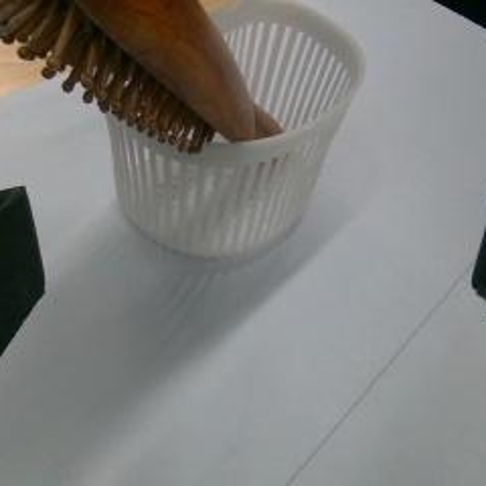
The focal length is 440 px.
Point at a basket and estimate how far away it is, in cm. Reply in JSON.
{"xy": [235, 173], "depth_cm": 18.7}
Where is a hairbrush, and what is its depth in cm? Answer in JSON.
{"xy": [154, 61], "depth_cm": 12.0}
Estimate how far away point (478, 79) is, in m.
0.42
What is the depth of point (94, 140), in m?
0.29
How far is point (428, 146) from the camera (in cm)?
34.4
